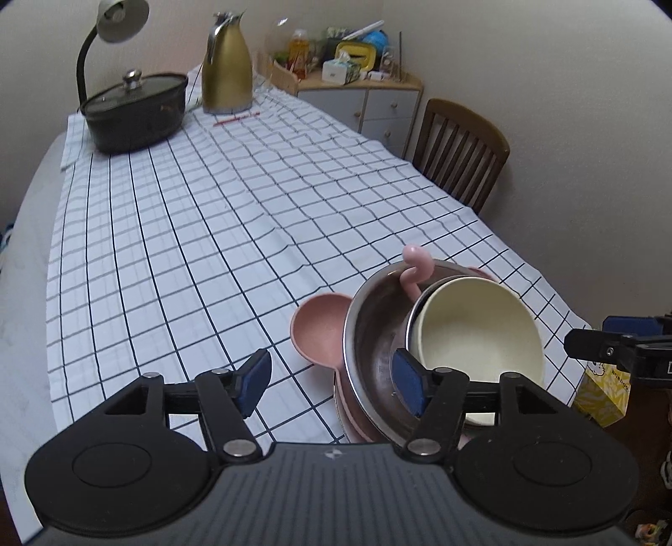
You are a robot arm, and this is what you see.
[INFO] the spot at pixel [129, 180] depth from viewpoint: 48.1 cm
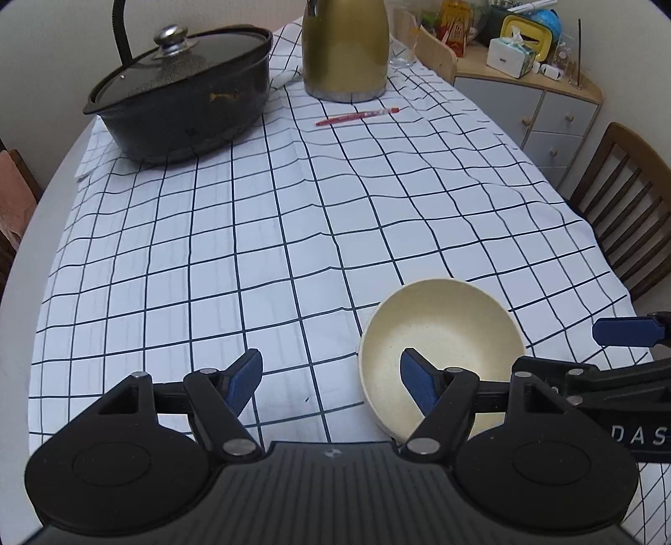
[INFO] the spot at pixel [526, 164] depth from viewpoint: 36.1 cm
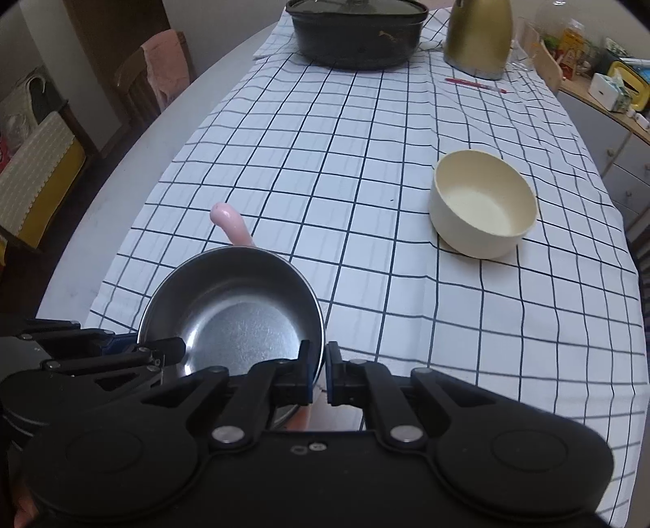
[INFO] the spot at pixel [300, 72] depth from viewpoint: 46.8 cm
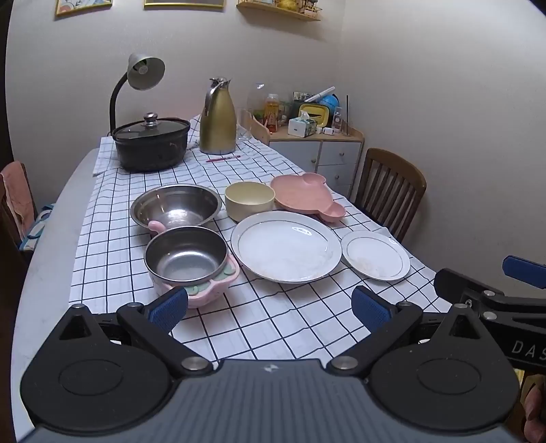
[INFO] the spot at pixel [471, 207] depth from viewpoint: 83.0 cm
